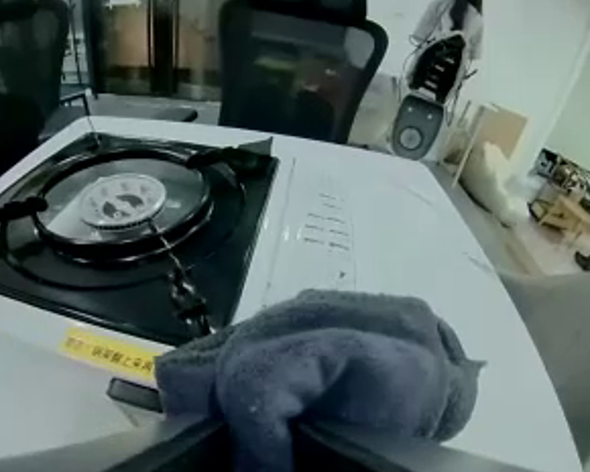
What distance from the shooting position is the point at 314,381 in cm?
9.2

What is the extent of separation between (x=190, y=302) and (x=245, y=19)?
38.74 inches

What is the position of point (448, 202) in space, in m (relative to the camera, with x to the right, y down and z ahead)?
(0.262, -0.060, 0.505)

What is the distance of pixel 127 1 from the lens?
239.1cm

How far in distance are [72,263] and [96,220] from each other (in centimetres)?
4.2

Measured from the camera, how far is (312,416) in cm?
9.0

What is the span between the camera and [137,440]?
0.218 feet

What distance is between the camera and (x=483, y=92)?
2650mm

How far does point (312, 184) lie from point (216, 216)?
9.4 centimetres

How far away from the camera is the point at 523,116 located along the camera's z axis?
2761mm

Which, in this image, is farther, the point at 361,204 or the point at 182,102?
the point at 182,102

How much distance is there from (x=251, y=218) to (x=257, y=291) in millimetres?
66

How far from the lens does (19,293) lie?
0.128m

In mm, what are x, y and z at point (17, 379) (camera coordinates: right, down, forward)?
(-137, 69, 107)

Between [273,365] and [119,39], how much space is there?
3.718m

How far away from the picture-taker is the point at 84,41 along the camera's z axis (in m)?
2.512

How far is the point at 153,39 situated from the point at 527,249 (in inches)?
158.16

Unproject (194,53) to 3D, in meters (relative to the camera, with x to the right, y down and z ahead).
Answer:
(-0.969, -1.850, 2.785)

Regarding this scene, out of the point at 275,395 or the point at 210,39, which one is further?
the point at 210,39

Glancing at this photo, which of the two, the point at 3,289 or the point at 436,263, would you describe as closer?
the point at 3,289

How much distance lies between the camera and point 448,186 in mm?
2738

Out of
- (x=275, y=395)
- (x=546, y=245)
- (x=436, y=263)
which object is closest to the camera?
(x=275, y=395)

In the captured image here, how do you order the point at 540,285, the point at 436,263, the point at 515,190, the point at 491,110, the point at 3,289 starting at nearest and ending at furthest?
the point at 3,289 → the point at 436,263 → the point at 540,285 → the point at 491,110 → the point at 515,190
